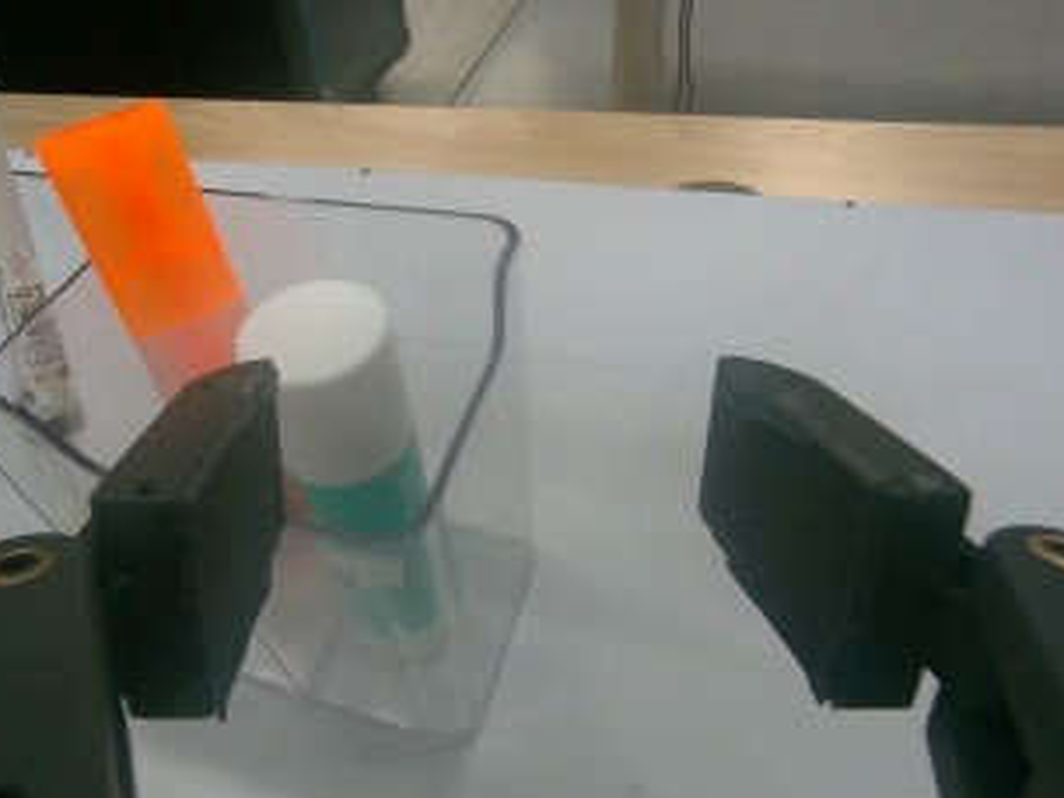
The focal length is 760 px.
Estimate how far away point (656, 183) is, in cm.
35.2
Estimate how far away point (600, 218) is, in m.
0.306
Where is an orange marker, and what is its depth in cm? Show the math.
Pixel: (113, 159)
Endpoints: (98, 271), (207, 217)
Size in the image = sqrt((207 - 98)^2 + (271 - 217)^2) = 122 px
Real size ≈ 2.3 cm
Depth = focal length * real size / size in the image = 760 * 2.3 / 122 = 14.3 cm
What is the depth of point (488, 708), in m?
0.177
